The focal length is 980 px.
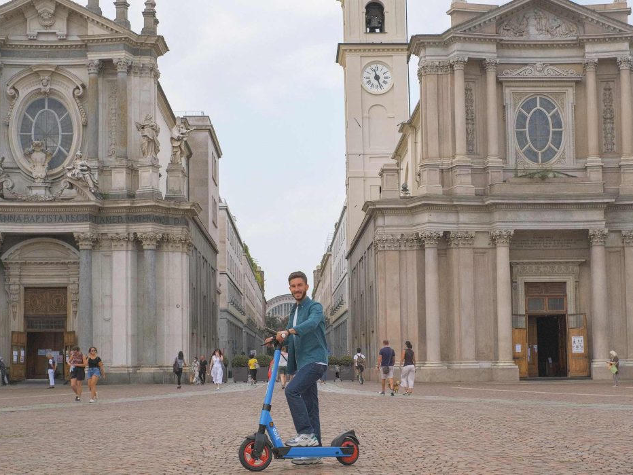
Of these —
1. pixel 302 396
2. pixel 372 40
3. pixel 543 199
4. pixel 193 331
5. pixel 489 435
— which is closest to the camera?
pixel 302 396

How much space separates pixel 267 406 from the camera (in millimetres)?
11705

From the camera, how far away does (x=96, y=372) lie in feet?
102

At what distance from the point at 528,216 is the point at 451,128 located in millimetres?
5685

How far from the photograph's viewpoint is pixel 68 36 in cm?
4727

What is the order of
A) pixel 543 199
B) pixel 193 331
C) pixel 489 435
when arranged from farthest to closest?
1. pixel 193 331
2. pixel 543 199
3. pixel 489 435

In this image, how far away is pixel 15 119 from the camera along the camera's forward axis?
47496 millimetres

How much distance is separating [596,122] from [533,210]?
5489 millimetres

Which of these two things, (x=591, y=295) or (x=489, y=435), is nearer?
(x=489, y=435)

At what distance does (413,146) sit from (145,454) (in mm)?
44626

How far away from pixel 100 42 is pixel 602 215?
2536cm

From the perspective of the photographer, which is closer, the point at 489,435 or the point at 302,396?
the point at 302,396

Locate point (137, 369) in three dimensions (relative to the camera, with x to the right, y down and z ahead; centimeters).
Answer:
(-844, 621, 4591)

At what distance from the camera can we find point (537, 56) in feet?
160

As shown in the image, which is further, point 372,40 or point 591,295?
point 372,40

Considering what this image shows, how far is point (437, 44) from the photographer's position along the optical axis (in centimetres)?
4788

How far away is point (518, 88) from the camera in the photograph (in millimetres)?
48772

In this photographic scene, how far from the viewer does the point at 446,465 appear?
1221 centimetres

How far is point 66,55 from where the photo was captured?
47.3m

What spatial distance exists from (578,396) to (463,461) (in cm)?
1934

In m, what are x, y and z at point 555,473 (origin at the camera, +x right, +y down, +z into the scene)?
(2.81, 2.76, 11.47)

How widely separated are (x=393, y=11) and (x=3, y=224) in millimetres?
38476

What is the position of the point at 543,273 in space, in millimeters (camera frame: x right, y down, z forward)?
(11205, 1781, 48409)
